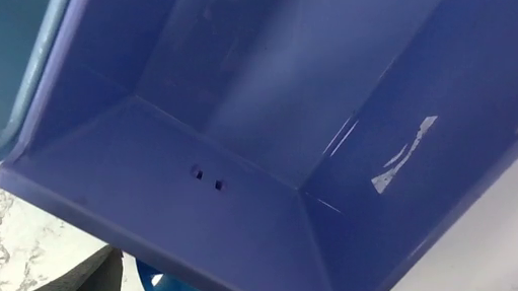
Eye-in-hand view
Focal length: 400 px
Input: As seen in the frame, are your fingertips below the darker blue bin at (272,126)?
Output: yes
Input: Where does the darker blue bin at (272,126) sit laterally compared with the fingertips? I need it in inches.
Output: right: 0.9
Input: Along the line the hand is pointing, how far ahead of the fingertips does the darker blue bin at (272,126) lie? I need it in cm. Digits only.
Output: 2.6
